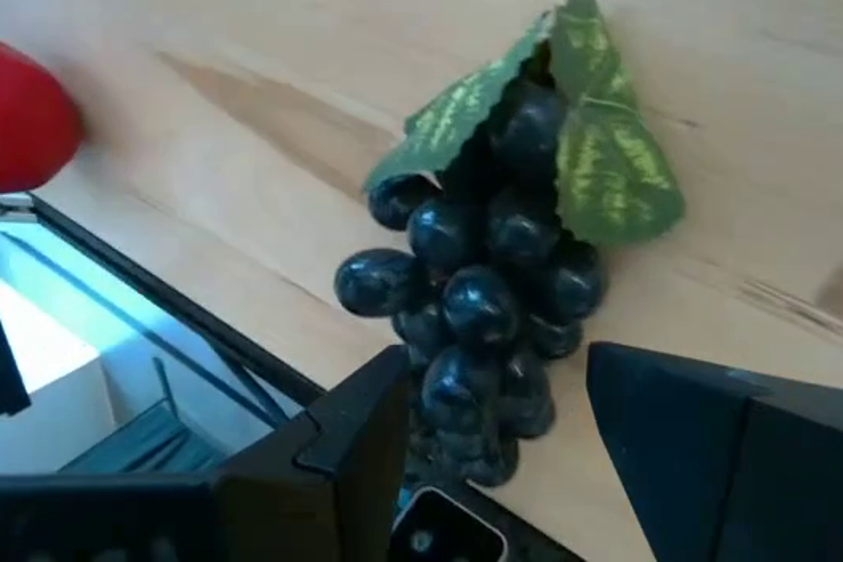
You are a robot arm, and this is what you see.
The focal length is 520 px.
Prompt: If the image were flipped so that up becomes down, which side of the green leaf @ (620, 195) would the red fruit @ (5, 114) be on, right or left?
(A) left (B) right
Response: (A) left

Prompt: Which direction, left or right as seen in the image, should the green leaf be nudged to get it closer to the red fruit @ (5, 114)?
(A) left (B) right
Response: (A) left

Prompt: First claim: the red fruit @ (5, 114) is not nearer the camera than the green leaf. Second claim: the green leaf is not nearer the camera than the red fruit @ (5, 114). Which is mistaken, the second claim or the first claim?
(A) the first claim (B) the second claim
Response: (B) the second claim

